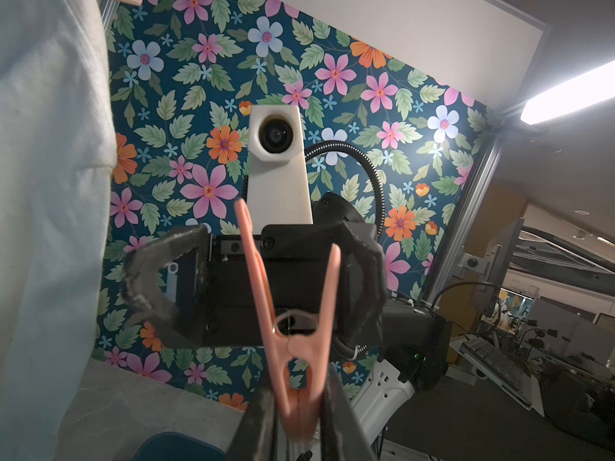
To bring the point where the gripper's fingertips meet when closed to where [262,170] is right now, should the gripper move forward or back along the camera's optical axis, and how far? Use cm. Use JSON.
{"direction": "forward", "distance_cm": 8.2}

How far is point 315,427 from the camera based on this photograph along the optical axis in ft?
0.23

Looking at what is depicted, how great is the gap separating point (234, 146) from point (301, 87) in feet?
0.74

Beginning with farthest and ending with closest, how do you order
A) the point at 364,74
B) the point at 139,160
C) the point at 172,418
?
the point at 364,74, the point at 139,160, the point at 172,418

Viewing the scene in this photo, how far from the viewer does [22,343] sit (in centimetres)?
17.0

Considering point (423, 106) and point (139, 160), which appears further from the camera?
point (423, 106)

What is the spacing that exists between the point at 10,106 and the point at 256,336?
195 millimetres

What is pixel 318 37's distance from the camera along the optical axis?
0.67 metres

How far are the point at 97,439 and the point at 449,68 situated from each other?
1125mm

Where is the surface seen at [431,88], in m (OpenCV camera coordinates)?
(0.337, -0.363, 0.714)

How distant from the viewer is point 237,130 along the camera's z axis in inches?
25.56

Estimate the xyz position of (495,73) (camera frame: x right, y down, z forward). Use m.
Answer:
(0.529, -0.415, 0.739)

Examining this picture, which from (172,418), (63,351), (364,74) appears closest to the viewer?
(63,351)

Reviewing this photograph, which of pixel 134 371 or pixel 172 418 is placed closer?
pixel 172 418

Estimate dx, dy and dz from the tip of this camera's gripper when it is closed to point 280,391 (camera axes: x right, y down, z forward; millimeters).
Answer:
(-6, -6, -19)

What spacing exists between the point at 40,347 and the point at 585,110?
0.85 meters

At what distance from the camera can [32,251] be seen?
169mm

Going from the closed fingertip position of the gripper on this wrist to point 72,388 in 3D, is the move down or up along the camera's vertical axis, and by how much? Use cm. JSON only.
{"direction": "down", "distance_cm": 4.6}

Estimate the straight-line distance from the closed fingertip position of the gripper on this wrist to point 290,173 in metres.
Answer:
0.12

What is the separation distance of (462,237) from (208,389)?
794 mm

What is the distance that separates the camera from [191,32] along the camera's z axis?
0.62 metres

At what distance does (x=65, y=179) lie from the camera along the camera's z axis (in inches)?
6.24

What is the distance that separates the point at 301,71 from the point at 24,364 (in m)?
0.70

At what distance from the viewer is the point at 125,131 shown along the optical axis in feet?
2.02

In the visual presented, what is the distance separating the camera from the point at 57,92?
0.16 metres

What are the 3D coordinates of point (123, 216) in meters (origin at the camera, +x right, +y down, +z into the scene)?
(-0.455, -0.031, 0.630)
